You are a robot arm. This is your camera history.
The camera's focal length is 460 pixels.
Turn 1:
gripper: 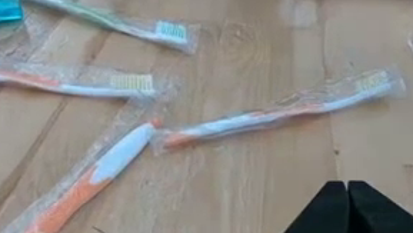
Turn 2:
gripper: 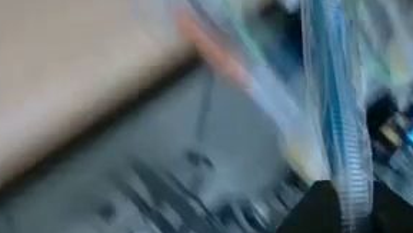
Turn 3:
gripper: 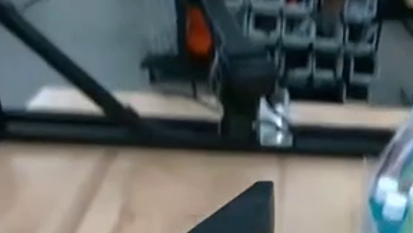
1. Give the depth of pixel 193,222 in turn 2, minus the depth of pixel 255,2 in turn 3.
66.4 cm
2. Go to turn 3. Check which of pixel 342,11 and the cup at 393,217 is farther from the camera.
Pixel 342,11
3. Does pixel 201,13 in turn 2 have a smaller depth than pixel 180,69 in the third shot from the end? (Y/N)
Y
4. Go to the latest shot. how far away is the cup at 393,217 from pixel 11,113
Approximately 58.7 cm
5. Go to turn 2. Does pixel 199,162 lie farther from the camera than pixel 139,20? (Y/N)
Y
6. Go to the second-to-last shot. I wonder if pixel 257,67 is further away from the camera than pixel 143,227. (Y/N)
N
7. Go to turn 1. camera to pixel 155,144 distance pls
Approximately 31.1 cm
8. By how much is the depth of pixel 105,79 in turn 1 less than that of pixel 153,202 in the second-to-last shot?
254.1 cm
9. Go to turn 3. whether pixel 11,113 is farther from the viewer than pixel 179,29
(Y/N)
N
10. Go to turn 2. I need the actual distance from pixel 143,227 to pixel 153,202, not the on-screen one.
Approximately 18.7 cm
